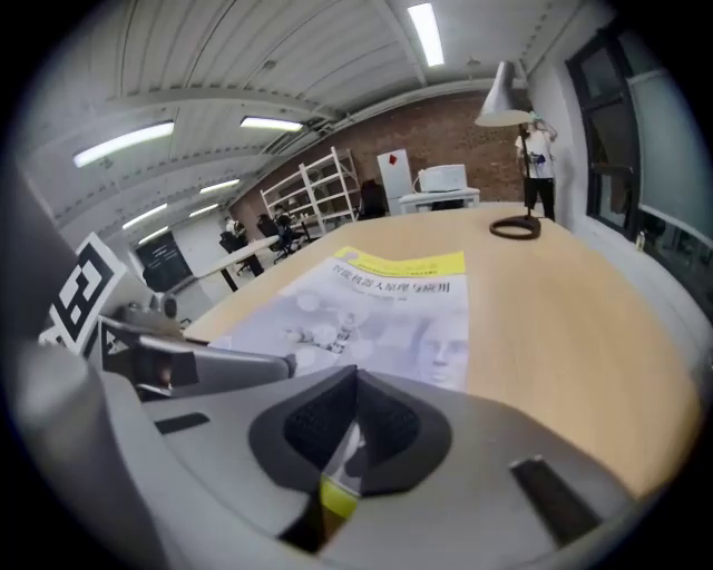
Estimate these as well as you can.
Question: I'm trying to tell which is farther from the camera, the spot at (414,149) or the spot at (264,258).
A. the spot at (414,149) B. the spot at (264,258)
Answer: B

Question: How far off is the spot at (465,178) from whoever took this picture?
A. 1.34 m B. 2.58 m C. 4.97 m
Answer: A

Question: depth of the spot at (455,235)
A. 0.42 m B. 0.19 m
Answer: A

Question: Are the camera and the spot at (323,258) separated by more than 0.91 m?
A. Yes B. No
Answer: B

